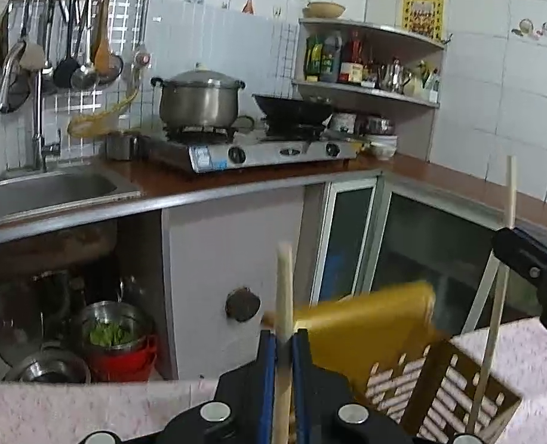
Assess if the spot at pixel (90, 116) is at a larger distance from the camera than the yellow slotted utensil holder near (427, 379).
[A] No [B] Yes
B

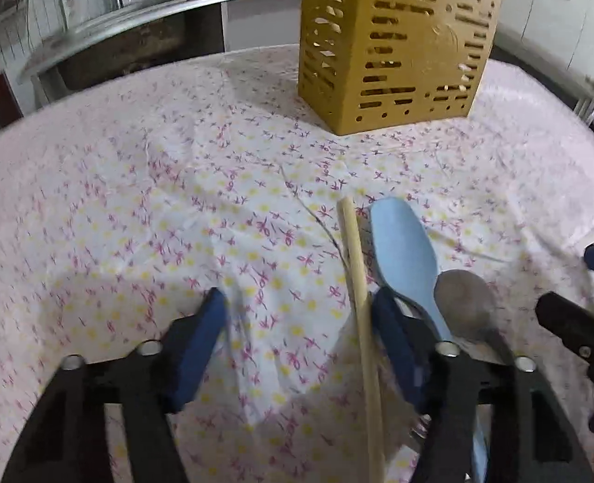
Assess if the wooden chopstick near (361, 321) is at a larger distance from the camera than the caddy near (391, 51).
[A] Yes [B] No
B

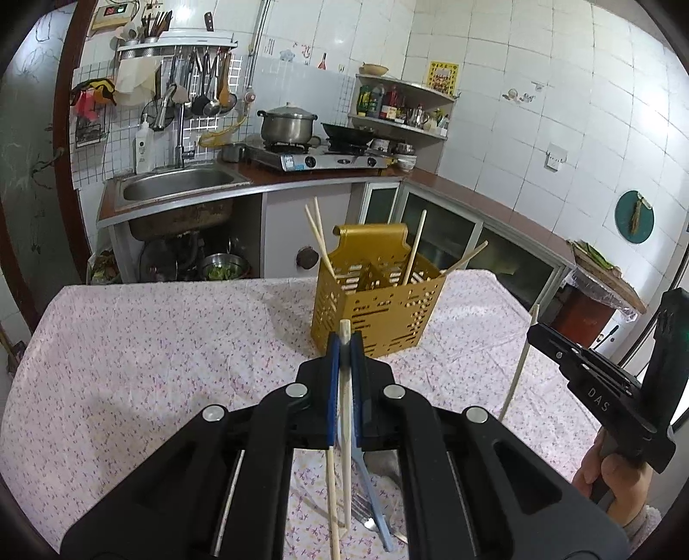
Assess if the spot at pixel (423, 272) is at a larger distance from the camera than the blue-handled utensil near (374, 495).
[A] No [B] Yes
B

